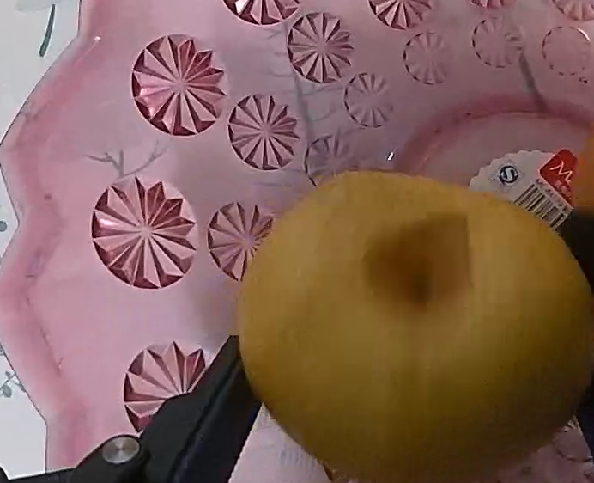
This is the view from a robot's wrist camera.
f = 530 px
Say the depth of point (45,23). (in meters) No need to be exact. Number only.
0.22

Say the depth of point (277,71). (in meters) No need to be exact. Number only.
0.16

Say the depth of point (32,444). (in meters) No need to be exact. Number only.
0.17

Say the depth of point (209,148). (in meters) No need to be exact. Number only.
0.15

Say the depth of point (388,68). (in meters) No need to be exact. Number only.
0.17

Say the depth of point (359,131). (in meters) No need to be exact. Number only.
0.17

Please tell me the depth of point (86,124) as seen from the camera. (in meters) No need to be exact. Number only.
0.13

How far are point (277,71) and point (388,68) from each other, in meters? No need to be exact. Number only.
0.04

